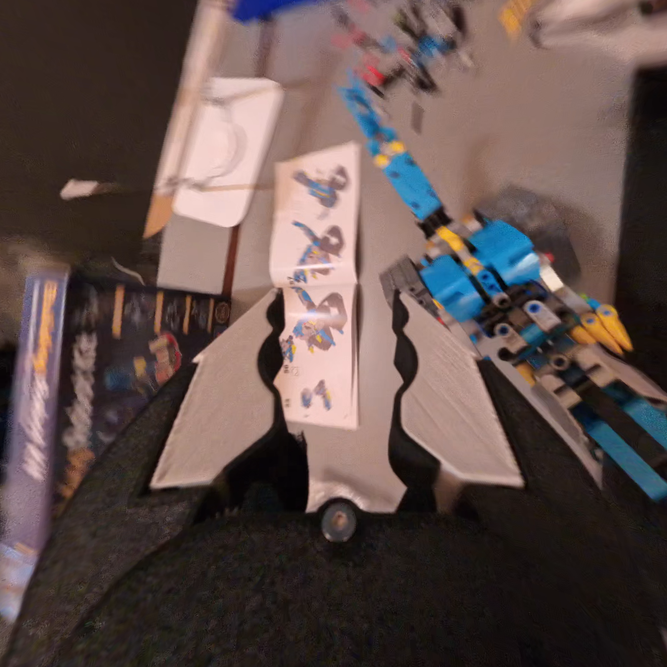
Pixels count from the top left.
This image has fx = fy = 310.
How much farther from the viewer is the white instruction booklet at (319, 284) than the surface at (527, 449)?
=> 34.2 cm
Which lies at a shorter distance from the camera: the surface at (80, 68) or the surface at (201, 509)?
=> The surface at (201, 509)
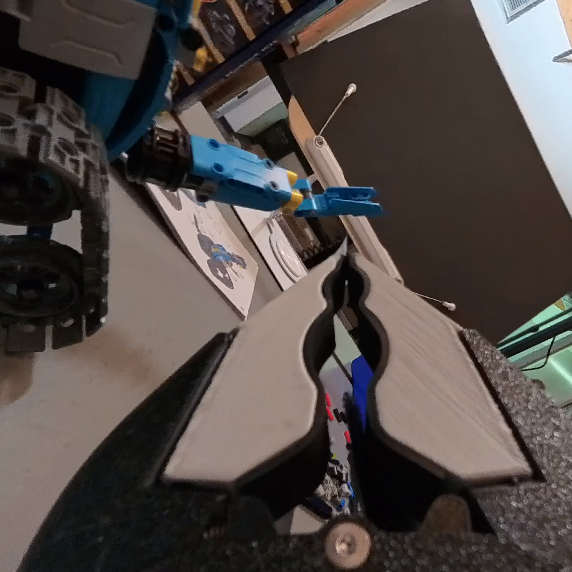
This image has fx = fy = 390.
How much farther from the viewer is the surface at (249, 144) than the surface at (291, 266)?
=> 357.7 cm
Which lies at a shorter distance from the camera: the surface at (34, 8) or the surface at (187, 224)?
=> The surface at (34, 8)
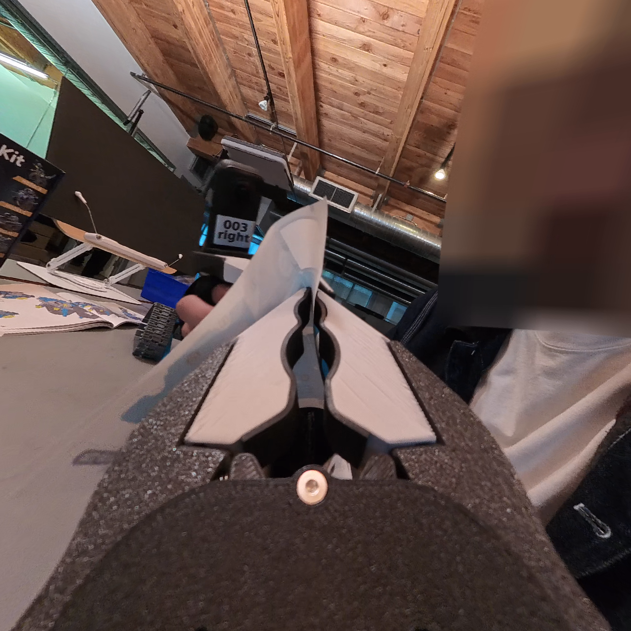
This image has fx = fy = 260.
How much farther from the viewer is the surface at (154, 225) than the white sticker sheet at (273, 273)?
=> 61.1 cm
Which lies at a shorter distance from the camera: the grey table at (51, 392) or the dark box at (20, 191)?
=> The grey table
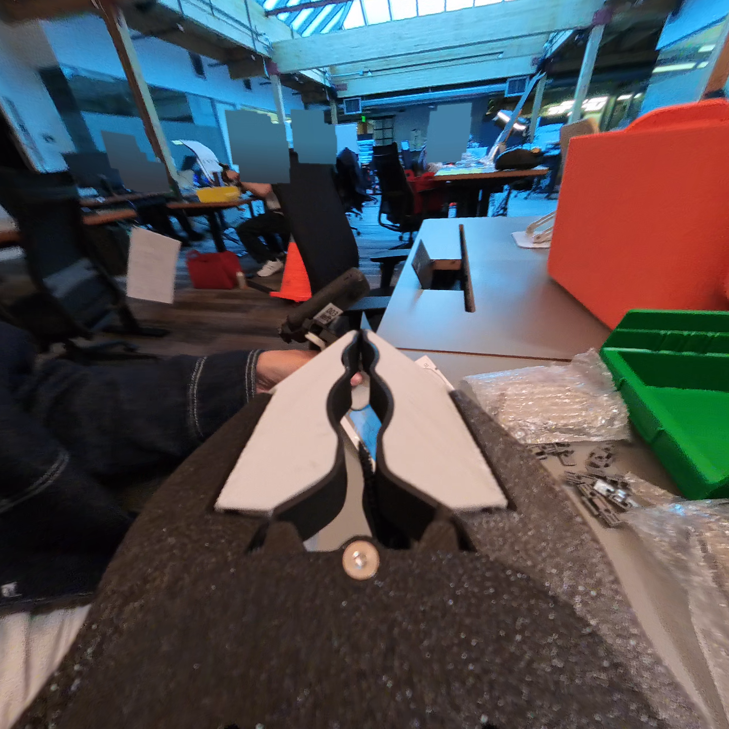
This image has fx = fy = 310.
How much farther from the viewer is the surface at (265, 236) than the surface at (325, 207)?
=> 210.2 cm
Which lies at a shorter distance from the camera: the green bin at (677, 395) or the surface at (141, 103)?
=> The green bin at (677, 395)
